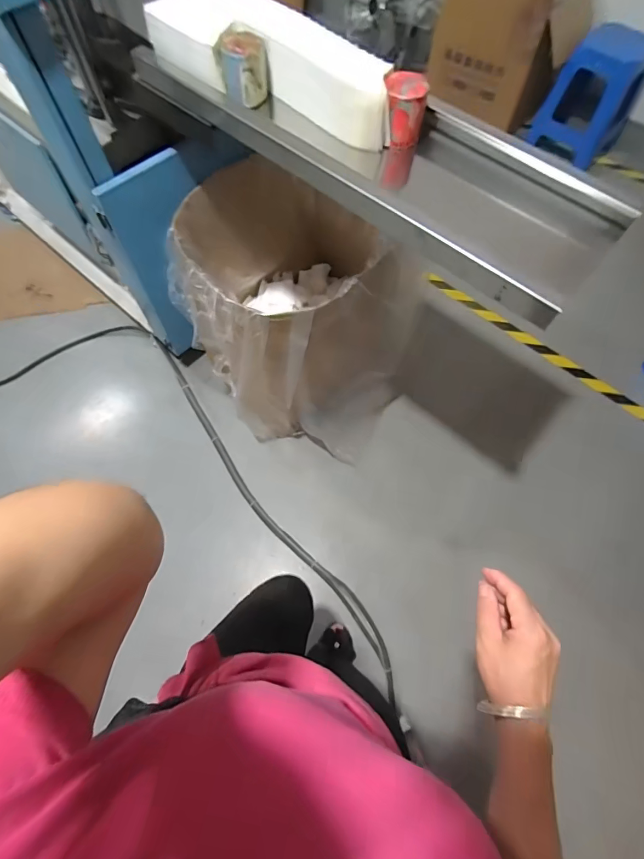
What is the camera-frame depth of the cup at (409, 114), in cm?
77.8
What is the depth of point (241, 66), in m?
0.778
